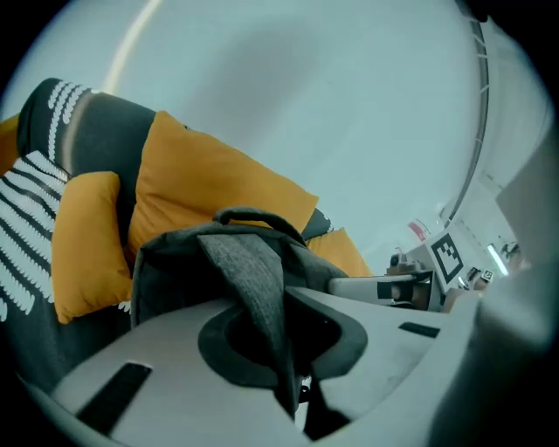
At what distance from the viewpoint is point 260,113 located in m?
0.315

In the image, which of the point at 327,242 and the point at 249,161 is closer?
the point at 249,161

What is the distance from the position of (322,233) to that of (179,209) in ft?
2.089

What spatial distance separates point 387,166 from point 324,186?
38.9 cm

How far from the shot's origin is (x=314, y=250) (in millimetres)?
572

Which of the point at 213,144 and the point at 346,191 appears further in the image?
the point at 346,191

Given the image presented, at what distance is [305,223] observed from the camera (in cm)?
48.7

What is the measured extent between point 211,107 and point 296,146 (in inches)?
11.18

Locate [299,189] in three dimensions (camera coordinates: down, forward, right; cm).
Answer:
(-11.0, 41.5, 6.4)

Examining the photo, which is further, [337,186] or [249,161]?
[337,186]

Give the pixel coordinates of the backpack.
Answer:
(174, 266)

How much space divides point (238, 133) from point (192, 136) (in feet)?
0.515

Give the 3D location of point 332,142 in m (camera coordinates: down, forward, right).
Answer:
(-0.292, 0.418, 0.193)

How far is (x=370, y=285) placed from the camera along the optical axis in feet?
0.362

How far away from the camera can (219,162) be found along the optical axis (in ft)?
0.839

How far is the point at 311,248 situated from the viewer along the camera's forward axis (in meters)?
0.582

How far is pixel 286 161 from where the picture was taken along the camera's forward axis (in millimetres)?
434

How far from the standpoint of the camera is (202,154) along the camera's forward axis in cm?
23.4
